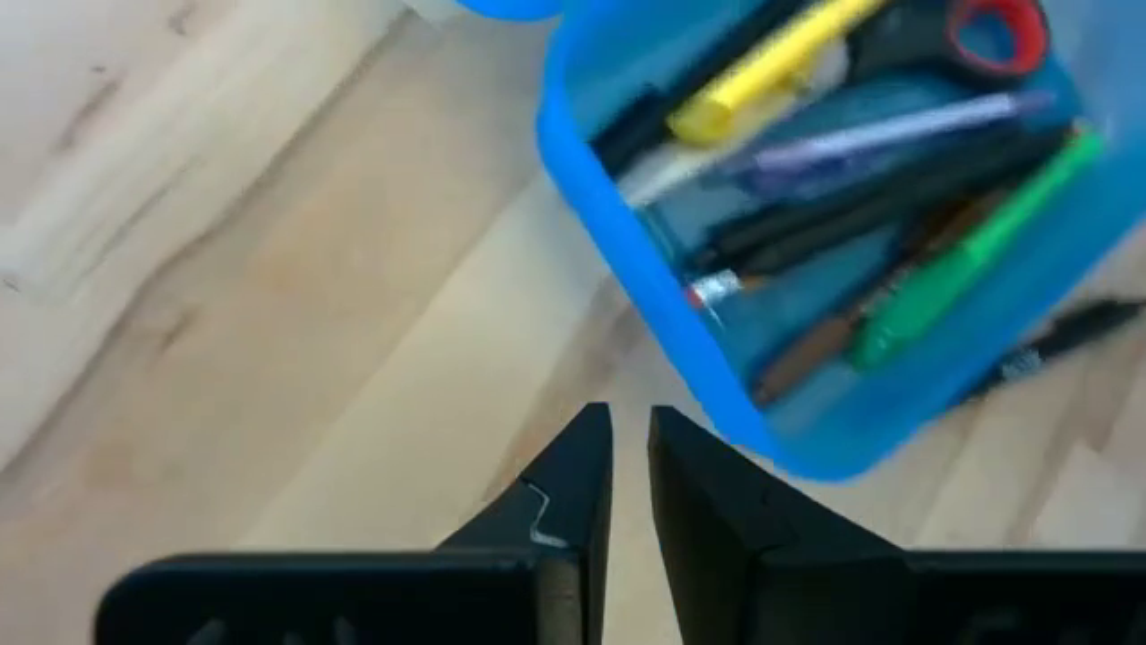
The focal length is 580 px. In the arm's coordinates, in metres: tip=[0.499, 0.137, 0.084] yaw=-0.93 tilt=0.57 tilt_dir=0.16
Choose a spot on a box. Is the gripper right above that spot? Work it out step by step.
Box: pixel (618, 215)
Where the gripper would land: (554, 424)
Error right in the picture ≈ 0.004 m
Error up in the picture ≈ 0.049 m
Picture right, in the arm's axes = (cos(yaw), sin(yaw)) = (cos(-0.93), sin(-0.93)) = (0.598, -0.802)
Picture up, in the arm's axes = (-sin(yaw), cos(yaw)) = (0.802, 0.598)
Move = error right × picture right + error up × picture up = 0.004 × (0.598, -0.802) + 0.049 × (0.802, 0.598) = (0.042, 0.026) m
Goal = tip + move = (0.499, 0.137) + (0.042, 0.026) = (0.541, 0.163) m
Length of the move = √(0.042² + 0.026²) = 0.049 m
Lined up (within 0.02 m)? 0.049 ≥ 0.02, so no
